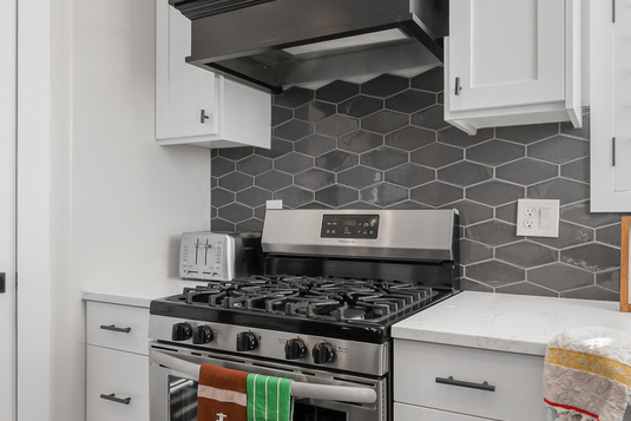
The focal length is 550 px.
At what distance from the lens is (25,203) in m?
1.96

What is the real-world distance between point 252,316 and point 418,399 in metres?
0.50

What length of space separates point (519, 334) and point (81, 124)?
65.6 inches

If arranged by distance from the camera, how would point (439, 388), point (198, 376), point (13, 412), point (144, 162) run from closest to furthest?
point (439, 388), point (198, 376), point (13, 412), point (144, 162)

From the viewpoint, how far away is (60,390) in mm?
1994

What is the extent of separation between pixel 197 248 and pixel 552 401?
5.09ft

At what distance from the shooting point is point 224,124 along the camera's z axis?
220 cm

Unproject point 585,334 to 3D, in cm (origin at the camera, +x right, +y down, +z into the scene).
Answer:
(57, 26, 113)

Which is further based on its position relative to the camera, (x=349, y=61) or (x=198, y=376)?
(x=349, y=61)

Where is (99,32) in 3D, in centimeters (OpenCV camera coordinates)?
(-82, -68, 213)

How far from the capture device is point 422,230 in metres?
1.96

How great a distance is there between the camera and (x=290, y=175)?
2408 mm

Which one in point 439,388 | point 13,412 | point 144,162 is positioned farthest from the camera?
point 144,162

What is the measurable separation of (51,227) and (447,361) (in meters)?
1.45

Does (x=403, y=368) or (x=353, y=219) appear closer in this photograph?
(x=403, y=368)

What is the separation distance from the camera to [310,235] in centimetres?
220

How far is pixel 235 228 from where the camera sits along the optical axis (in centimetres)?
257

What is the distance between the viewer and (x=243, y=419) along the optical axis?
1501 mm

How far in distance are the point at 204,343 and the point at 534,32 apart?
1334 millimetres

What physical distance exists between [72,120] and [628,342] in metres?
1.87

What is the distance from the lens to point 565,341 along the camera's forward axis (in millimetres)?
1120

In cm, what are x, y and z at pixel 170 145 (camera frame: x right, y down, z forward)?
(-62, -28, 241)

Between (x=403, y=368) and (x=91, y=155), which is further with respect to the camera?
(x=91, y=155)
